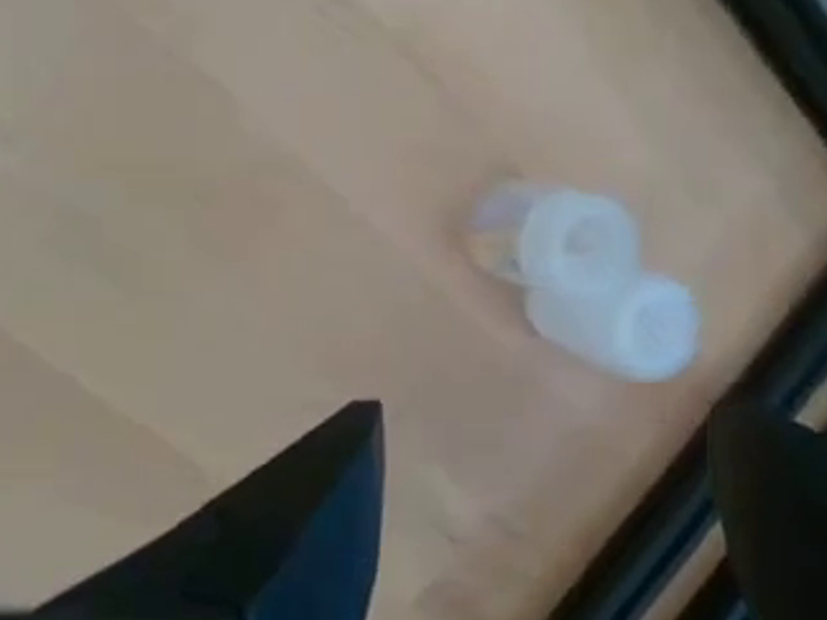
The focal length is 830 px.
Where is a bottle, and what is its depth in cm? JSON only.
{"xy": [555, 233], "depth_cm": 24.0}
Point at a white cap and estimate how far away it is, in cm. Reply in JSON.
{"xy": [629, 327], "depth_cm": 24.6}
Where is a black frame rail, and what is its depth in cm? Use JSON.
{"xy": [641, 562], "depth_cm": 31.9}
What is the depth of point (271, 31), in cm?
25.1
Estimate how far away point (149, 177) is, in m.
0.246
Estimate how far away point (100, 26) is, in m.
0.234
